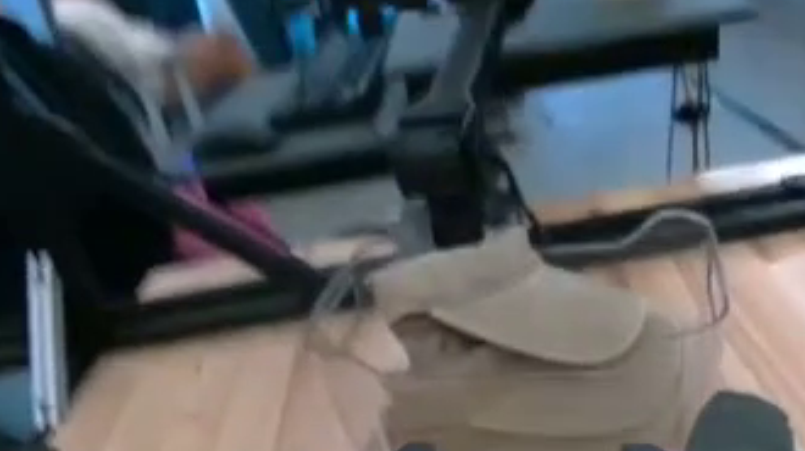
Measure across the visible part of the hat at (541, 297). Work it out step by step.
True size ≈ 15.5 cm
Edge pixels: (401, 261), (642, 323)
Size in pixels = √((642 - 401)² + (323 - 261)²) = 249 px
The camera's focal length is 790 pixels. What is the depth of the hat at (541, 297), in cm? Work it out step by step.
Depth = focal length · true size / size in pixels = 790 · 15.5 / 249 = 49.2 cm
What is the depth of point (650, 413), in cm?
49.0
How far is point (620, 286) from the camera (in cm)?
69.6
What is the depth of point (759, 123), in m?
3.248
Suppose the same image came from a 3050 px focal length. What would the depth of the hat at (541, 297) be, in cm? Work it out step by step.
Depth = focal length · true size / size in pixels = 3050 · 15.5 / 249 = 189.9 cm
